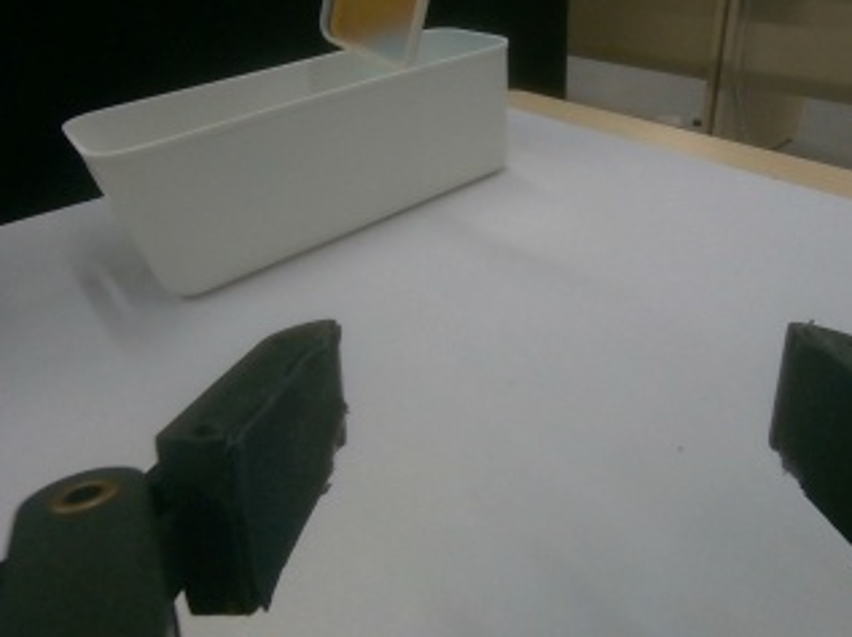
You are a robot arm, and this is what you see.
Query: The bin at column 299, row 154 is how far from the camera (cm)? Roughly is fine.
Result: 34
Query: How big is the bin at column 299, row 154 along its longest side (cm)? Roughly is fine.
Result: 25
